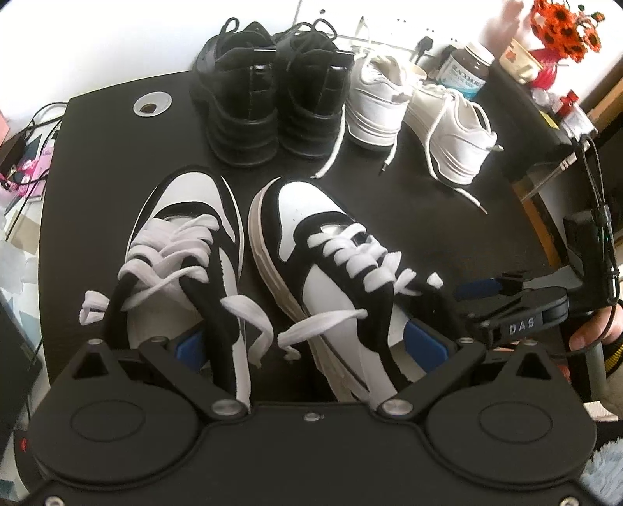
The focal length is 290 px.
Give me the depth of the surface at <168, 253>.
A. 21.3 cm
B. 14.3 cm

B

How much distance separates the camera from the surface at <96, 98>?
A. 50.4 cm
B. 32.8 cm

B

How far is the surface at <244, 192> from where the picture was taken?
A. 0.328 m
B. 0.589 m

A

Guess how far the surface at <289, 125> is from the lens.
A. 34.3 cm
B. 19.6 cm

A

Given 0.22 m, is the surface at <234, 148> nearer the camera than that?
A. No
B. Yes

A

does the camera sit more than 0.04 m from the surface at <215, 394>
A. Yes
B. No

A

